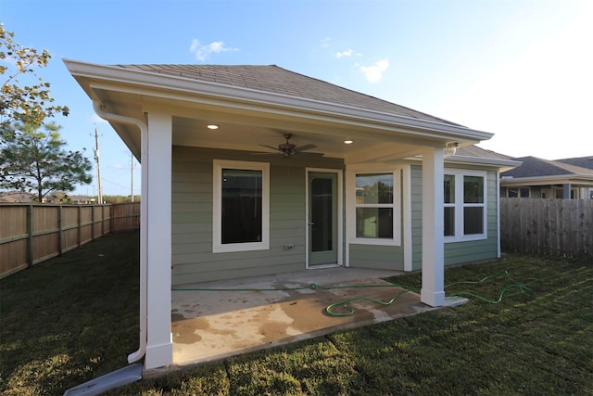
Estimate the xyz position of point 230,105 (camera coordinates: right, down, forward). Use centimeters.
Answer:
(-62, -86, 258)

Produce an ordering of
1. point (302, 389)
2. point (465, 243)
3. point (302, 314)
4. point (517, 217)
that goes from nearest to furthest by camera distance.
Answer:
1. point (302, 389)
2. point (302, 314)
3. point (465, 243)
4. point (517, 217)

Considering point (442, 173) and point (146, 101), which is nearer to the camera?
point (146, 101)

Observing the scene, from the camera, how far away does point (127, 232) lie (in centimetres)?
1460

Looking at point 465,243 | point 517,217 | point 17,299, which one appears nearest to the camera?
point 17,299

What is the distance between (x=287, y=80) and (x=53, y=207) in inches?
317

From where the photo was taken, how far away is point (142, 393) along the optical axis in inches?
81.0

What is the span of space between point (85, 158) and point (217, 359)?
14485mm

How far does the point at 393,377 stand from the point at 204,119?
281cm

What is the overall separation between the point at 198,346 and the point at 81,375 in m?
0.93

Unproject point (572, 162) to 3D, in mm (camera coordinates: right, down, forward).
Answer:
(15553, -1987, 15648)

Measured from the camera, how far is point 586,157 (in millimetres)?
16359

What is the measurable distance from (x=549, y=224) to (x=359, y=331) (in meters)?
7.82

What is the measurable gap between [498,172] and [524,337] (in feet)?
17.5

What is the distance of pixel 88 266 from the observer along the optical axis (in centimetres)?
655

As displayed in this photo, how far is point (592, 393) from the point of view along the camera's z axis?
211cm

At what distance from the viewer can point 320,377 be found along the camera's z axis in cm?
229

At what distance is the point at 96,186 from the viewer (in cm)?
2236

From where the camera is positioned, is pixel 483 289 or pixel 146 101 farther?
pixel 483 289

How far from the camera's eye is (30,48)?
6.66 meters

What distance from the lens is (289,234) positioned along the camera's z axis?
5605mm

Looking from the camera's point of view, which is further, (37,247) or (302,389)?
(37,247)

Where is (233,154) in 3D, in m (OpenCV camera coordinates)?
(-1.16, -0.80, 5.08)
